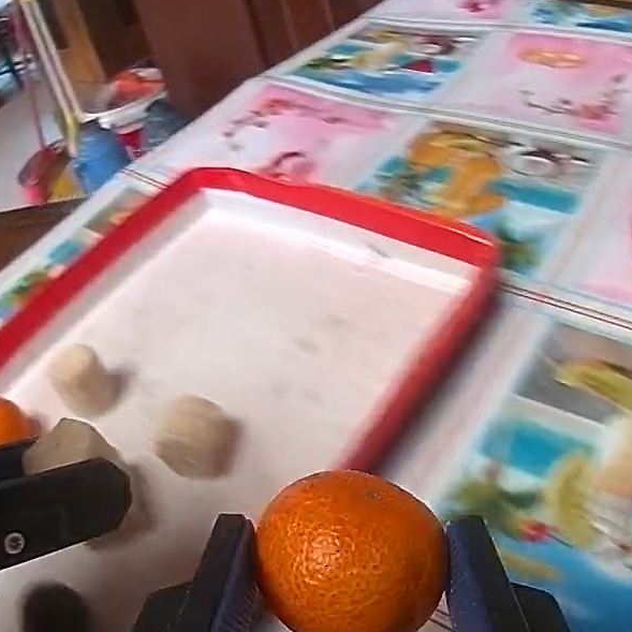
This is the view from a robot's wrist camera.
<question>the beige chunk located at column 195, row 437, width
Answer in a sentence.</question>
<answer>A grasp on the beige chunk located at column 195, row 437 requires a jaw opening of about 3.0 cm.</answer>
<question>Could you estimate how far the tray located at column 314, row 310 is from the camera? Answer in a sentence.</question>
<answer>The camera is separated from the tray located at column 314, row 310 by 29.8 cm.</answer>
